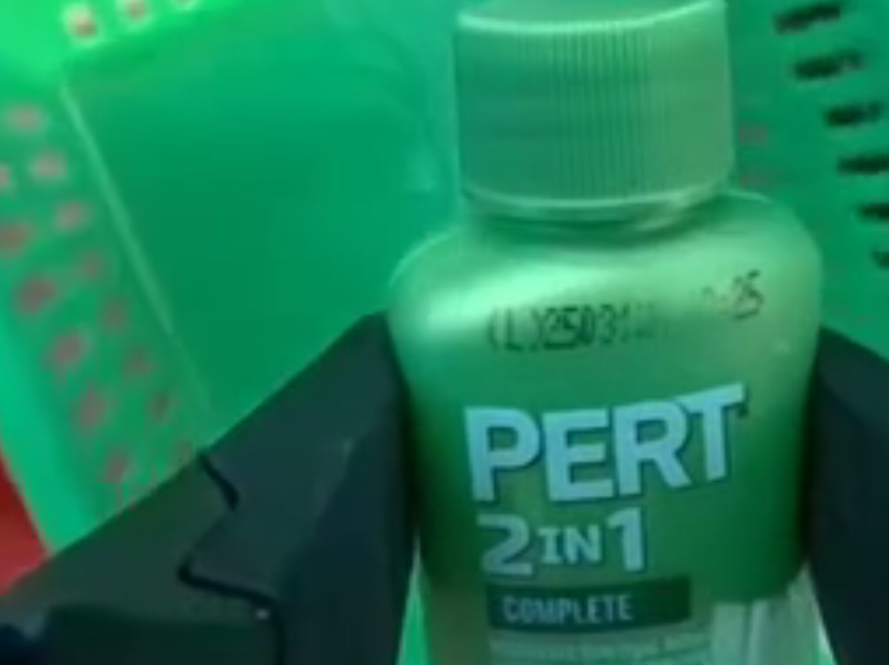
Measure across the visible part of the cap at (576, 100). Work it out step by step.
Actual span ≈ 2.2 cm
Edge pixels: (456, 107), (732, 92)
Span in pixels = √((732 - 456)² + (107 - 92)²) = 276 px
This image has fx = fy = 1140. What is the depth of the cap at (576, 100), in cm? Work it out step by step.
Depth = focal length × actual span / span in pixels = 1140 × 2.2 / 276 = 9.1 cm
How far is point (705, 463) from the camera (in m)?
0.084
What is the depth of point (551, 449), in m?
0.082
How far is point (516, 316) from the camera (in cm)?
8.2
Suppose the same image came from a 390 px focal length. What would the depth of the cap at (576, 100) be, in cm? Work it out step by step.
Depth = focal length × actual span / span in pixels = 390 × 2.2 / 276 = 3.1 cm
